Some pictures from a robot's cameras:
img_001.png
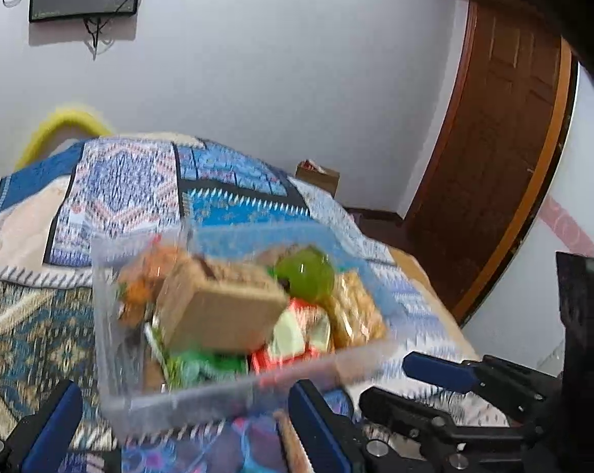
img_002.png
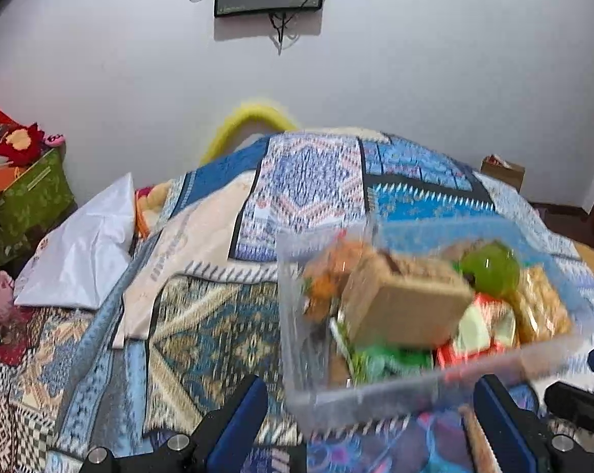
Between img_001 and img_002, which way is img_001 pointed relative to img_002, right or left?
right
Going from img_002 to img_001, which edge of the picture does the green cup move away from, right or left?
right
